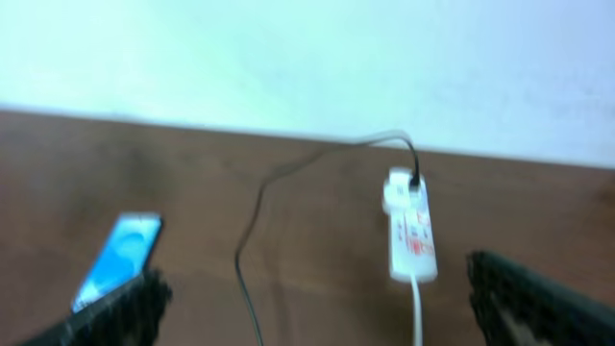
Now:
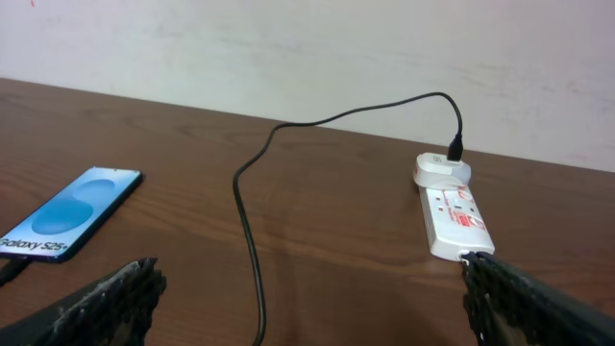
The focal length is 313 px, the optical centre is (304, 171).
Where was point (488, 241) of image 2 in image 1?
[433, 268]
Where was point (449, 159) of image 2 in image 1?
[410, 189]
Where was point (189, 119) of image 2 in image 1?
[190, 143]
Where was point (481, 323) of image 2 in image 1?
on the gripper
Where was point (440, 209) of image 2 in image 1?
[400, 238]
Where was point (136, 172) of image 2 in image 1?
[157, 219]
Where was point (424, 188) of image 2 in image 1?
[389, 215]
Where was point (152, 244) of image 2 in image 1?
[182, 289]
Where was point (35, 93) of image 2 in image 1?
[48, 125]
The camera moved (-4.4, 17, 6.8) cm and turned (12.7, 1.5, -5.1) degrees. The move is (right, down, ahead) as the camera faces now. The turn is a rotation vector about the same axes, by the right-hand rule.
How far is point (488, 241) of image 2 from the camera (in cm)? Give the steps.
Match in image 1: (433, 268)
Lens distortion: small
Corrected for the turn = (433, 268) rotated by (-12.7, -1.5, 5.1) degrees = (423, 362)
Parallax in y = 362 - 241 = 121 px
Pixels from centre = 362 - 171 = 191 px
Depth = (focal length * move down - pixels from centre * move ahead) / parallax = (313 * 17 - 191 * 6.8) / 121 = (5321 - 1298.8) / 121 = 4022.2 / 121 = 33.2 cm
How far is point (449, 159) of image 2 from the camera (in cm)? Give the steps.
Match in image 1: (410, 189)
Lens distortion: small
Corrected for the turn = (410, 189) rotated by (-12.7, -1.5, 5.1) degrees = (400, 270)
Parallax in y = 270 - 159 = 111 px
Pixels from centre = 270 - 171 = 99 px
Depth = (focal length * move down - pixels from centre * move ahead) / parallax = (313 * 17 - 99 * 6.8) / 111 = (5321 - 673.2) / 111 = 4647.8 / 111 = 41.9 cm
